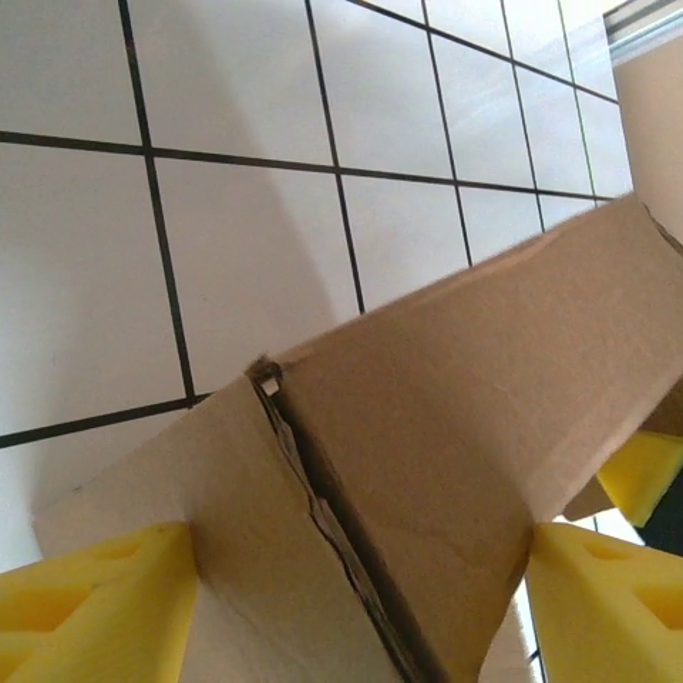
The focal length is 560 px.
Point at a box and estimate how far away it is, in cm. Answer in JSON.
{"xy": [363, 484], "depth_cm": 7.4}
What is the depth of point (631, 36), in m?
0.557
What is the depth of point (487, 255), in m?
0.368
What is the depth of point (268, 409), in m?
0.073
